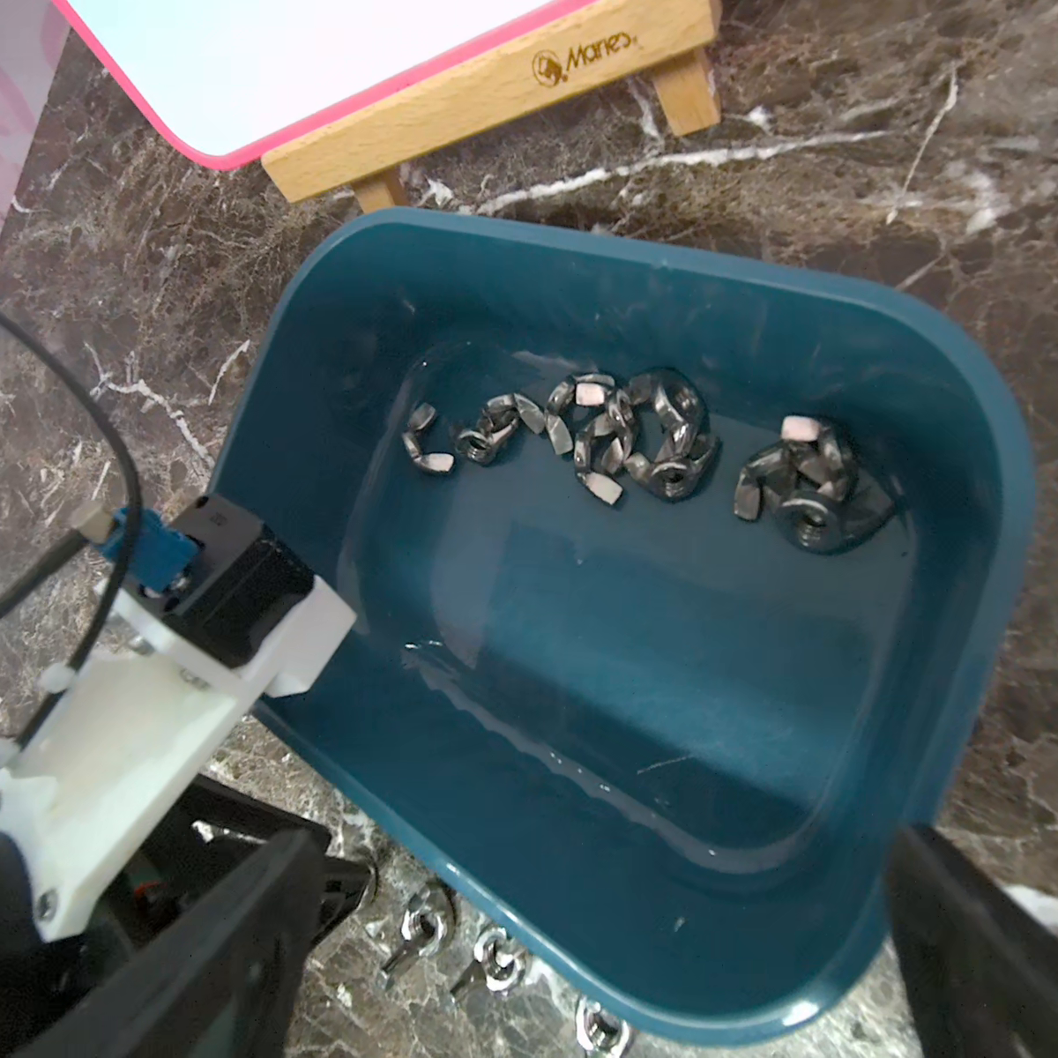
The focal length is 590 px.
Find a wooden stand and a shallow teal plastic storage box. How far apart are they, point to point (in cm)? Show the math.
Wooden stand: at (618, 38), depth ≈ 19.2 cm
Shallow teal plastic storage box: at (647, 714), depth ≈ 20.3 cm
Gap in the image plane ≈ 20.8 cm
Depth gap = 20.3 − 19.2 = 1.1 cm
Distance = √(gap in the image plane² + depth gap²) = √(20.8² + 1.1²) = 20.8 cm
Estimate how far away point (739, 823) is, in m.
0.19
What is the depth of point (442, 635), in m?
0.24
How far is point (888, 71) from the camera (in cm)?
20.9
